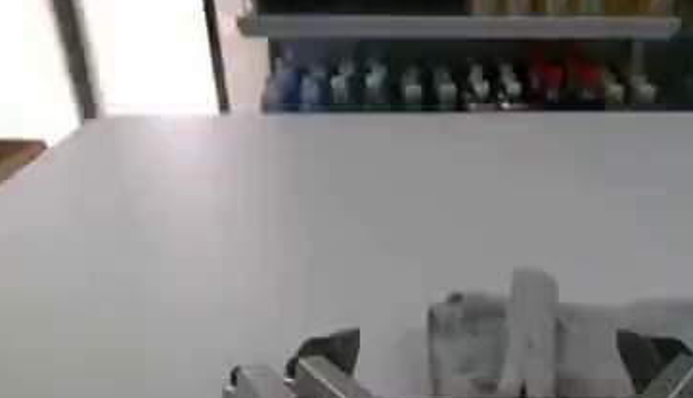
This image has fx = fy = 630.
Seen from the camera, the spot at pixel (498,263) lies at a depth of 0.337 metres.
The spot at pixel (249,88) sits 1.688 metres from the camera.
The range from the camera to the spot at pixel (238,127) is 0.547 metres.
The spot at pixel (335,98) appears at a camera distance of 1.326 metres.
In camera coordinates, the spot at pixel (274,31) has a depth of 1.292 metres.
